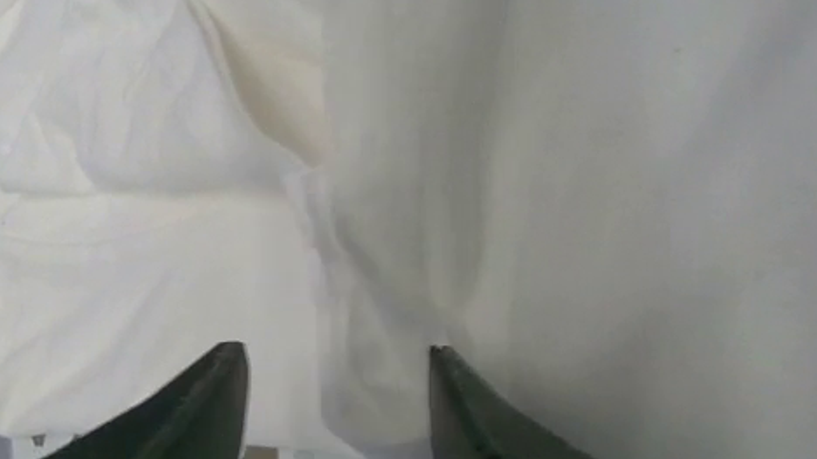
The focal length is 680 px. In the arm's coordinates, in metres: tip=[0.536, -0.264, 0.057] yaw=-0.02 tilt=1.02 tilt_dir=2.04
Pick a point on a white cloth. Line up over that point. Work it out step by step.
White cloth: at (105, 21)
Spot straight below the gripper: (402, 346)
Offset right in the picture ≈ -0.135 m
Offset up in the picture ≈ 0.109 m
Picture right, in the arm's axes = (cos(yaw), sin(yaw)) = (cos(-0.02), sin(-0.02)) = (1.000, -0.020)
Picture up, in the arm's axes = (-sin(yaw), cos(yaw)) = (0.020, 1.000)
Move = offset right × picture right + offset up × picture up = -0.135 × (1.000, -0.020) + 0.109 × (0.020, 1.000) = (-0.133, 0.112) m
New position = tip + move = (0.536, -0.264) + (-0.133, 0.112) = (0.403, -0.152) m
Distance to move = √((-0.133)² + 0.112²) = 0.174 m
Lined up to begin with (within 0.02 m)? 0.174 ≥ 0.02, so no
